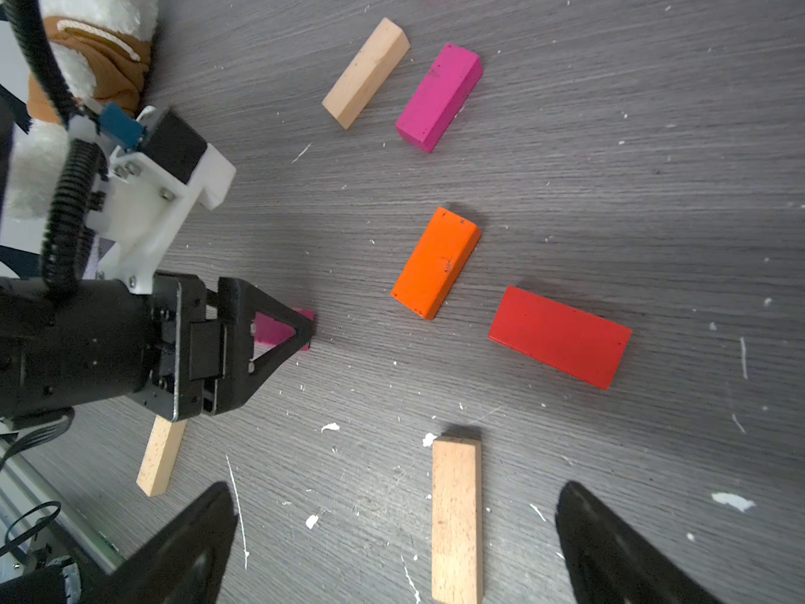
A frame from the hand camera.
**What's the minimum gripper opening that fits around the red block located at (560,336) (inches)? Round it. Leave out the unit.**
1

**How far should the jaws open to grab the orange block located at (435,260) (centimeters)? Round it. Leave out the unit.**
3

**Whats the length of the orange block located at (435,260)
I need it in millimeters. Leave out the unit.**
60

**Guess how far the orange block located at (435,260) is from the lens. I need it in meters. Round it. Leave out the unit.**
0.20

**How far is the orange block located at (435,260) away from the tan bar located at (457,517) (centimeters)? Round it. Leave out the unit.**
13

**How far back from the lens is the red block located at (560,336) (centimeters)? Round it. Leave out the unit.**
17

